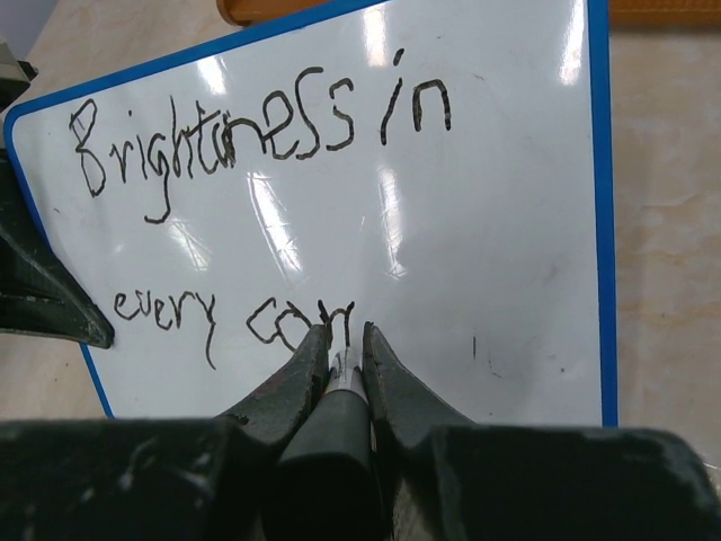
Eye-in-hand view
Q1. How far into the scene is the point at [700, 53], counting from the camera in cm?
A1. 25.8 centimetres.

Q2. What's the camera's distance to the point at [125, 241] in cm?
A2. 24.1 centimetres.

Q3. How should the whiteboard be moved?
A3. Hold it by its blue edges so the writing doesn't get smudged.

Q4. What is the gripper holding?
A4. A dark marker with a pale tip

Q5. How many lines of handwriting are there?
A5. Two lines

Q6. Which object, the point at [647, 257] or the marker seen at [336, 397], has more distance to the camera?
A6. The point at [647, 257].

